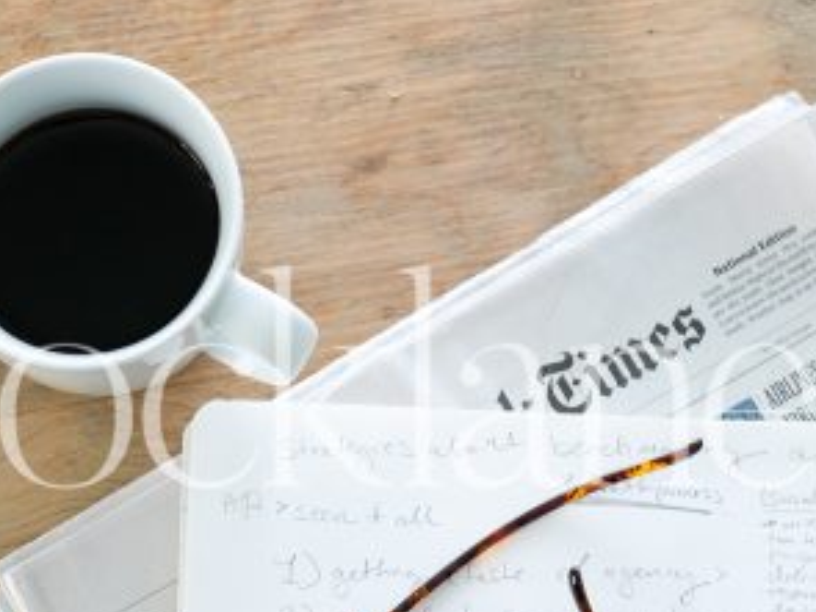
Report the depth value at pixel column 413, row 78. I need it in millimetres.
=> It's 835 millimetres away.
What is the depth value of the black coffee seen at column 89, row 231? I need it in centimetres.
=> The black coffee seen at column 89, row 231 sits about 78.5 centimetres away.
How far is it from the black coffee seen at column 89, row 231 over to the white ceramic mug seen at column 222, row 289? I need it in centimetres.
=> I'd say 5.3 centimetres.
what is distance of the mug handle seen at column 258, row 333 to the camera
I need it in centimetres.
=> Around 76.5 centimetres.
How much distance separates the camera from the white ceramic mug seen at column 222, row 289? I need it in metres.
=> Close to 0.753 metres.
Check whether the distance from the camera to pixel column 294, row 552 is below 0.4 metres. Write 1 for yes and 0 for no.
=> 0
